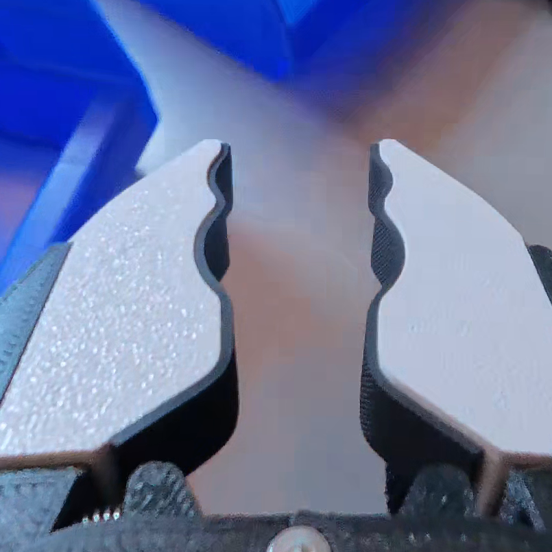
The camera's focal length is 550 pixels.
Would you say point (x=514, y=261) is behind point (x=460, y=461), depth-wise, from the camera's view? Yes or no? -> Yes
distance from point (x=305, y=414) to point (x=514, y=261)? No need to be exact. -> 12 cm
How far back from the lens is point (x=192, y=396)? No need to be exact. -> 7 cm
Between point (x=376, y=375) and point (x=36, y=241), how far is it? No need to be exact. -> 13 cm
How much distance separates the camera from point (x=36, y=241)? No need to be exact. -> 17 cm
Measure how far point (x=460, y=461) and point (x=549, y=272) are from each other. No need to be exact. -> 4 cm
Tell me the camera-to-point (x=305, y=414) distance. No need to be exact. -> 20 cm
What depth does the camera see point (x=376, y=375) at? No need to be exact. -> 7 cm
